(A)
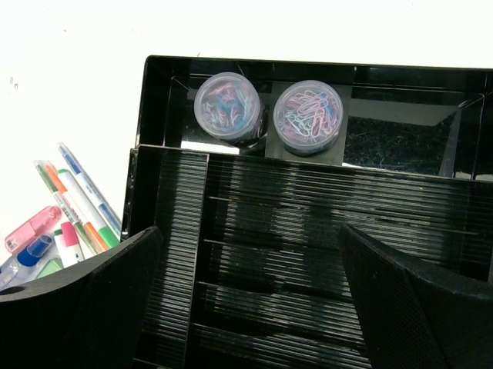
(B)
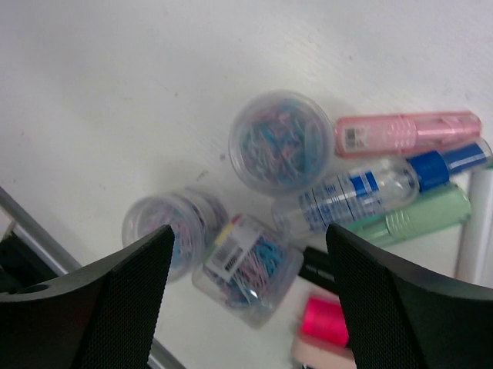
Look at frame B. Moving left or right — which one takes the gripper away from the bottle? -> left
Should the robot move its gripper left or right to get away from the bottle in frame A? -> right
